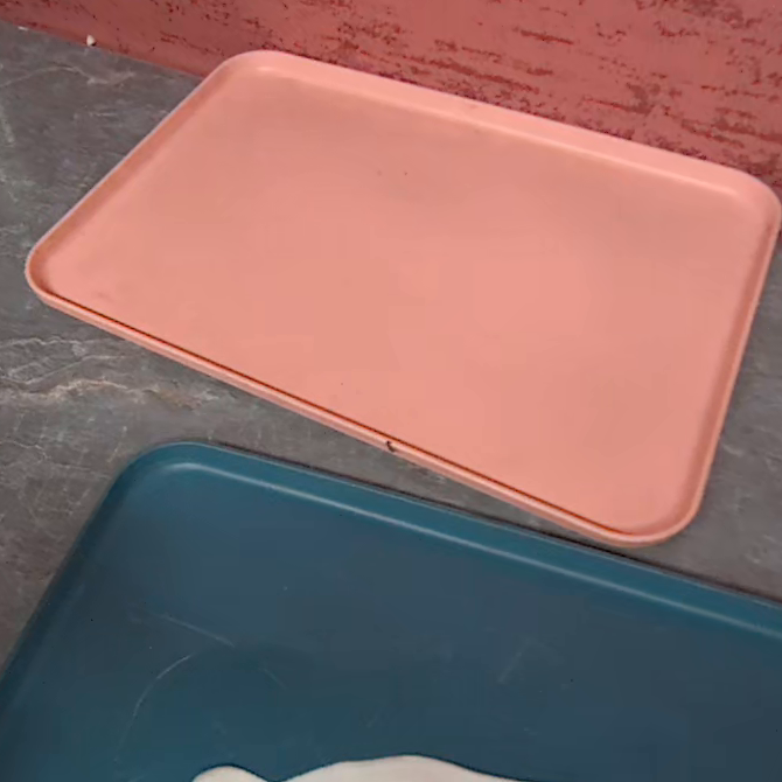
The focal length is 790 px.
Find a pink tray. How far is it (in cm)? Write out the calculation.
Position in the image: (481, 281)
Opposite edges: (94, 189), (735, 374)
Apparent size = √((735 − 94)² + (374 − 189)²) = 667 px
Actual size ≈ 38.4 cm
Depth = focal length × actual size / apparent size = 790 × 38.4 / 667 = 45.5 cm
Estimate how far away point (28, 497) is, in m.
0.382
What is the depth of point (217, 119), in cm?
54.7
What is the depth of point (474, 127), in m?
0.523
